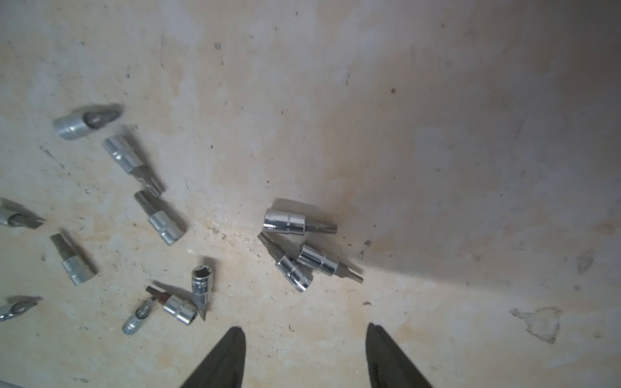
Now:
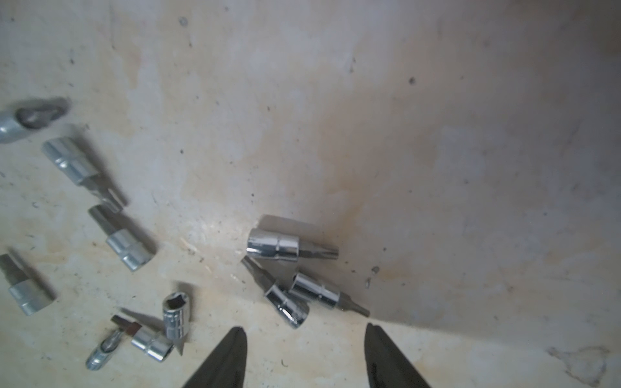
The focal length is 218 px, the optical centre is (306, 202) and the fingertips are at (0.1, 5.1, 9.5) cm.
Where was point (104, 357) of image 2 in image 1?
[139, 323]
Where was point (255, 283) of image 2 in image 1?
[269, 255]
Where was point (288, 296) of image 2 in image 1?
[296, 265]
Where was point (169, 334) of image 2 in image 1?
[196, 300]
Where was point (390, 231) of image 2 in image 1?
[379, 210]
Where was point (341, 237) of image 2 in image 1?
[339, 216]
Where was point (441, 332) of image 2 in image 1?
[422, 296]
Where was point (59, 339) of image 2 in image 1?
[97, 310]
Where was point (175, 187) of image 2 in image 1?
[205, 175]
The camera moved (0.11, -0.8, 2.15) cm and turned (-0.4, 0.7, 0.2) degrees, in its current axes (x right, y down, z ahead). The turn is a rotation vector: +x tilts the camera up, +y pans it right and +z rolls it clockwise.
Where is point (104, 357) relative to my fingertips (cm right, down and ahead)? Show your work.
Match in image 1: (139, 323)
Lens distortion: small
Without the rotation = (139, 323) rotated by (0.4, -0.7, -0.2) degrees = (136, 323)
Shift in y = 323 - 357 = -34 px
Pixels from centre = 323 - 202 = 121 px
Depth = (focal length * move down - pixels from centre * move ahead) / shift = (218 * (-0.8) - 121 * 2.15) / (-34) = (-174.4 - 260.15) / (-34) = -434.55 / (-34) = 12.8 cm
Right of the camera ~ -11.9 cm
Down from the camera ~ 8.5 cm
From the fingertips = (right, down, depth) - fingertips = (-11.9, 8.5, 12.8) - (0.1, 5.1, 9.5) = (-12.0, 3.4, 3.3) cm
Between the fingers? no
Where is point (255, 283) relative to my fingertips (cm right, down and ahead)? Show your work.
Match in image 1: (269, 255)
Lens distortion: small
Without the rotation = (269, 255) rotated by (0.4, -0.7, -0.2) degrees = (267, 254)
Shift in y = 254 - 283 = -29 px
Pixels from centre = 254 - 202 = 52 px
Depth = (focal length * move down - pixels from centre * move ahead) / shift = (218 * (-0.8) - 52 * 2.15) / (-29) = (-174.4 - 111.8) / (-29) = -286.2 / (-29) = 9.9 cm
Right of the camera ~ -2.3 cm
Down from the camera ~ 3.4 cm
From the fingertips = (right, down, depth) - fingertips = (-2.3, 3.4, 9.9) - (0.1, 5.1, 9.5) = (-2.4, -1.7, 0.4) cm
Between the fingers? maybe
